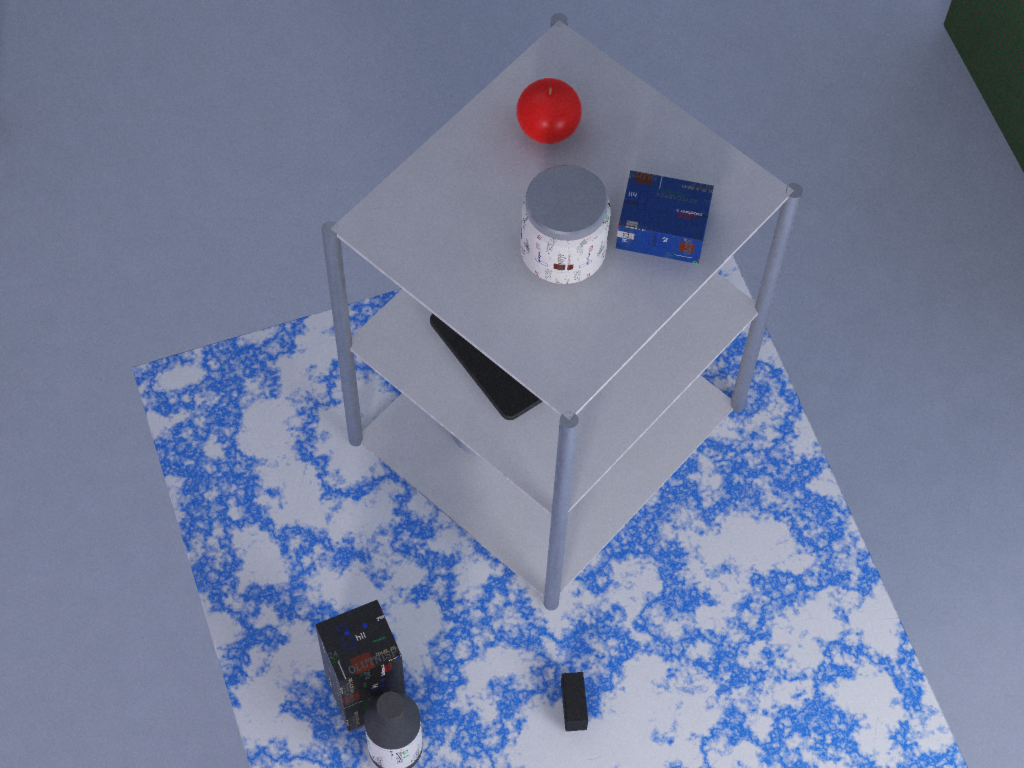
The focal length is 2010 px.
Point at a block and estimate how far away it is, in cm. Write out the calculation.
Pixel: (574, 701)
Endpoints: (571, 673), (577, 730)
Apparent size = sqrt((577 - 571)^2 + (730 - 673)^2) = 57 px
Real size ≈ 6.5 cm
Distance from the camera = focal length * real size / apparent size = 2010 * 6.5 / 57 = 229.2 cm
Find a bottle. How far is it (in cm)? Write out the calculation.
Pixel: (393, 730)
Endpoints: (365, 729), (420, 729)
Apparent size = 420 - 365 = 55 px
Real size ≈ 6.0 cm
Distance from the camera = focal length * real size / apparent size = 2010 * 6.0 / 55 = 219.3 cm
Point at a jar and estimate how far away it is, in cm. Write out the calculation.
Pixel: (565, 224)
Endpoints: (560, 283), (569, 165)
Apparent size = sqrt((569 - 560)^2 + (283 - 165)^2) = 118 px
Real size ≈ 11.9 cm
Distance from the camera = focal length * real size / apparent size = 2010 * 11.9 / 118 = 202.7 cm
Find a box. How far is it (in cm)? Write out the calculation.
Pixel: (664, 217)
Endpoints: (622, 209), (705, 224)
Apparent size = sqrt((705 - 622)^2 + (224 - 209)^2) = 84 px
Real size ≈ 8.3 cm
Distance from the camera = focal length * real size / apparent size = 2010 * 8.3 / 84 = 198.6 cm
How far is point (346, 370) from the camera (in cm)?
229.3
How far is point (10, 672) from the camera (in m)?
2.983
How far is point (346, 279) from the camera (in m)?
3.295
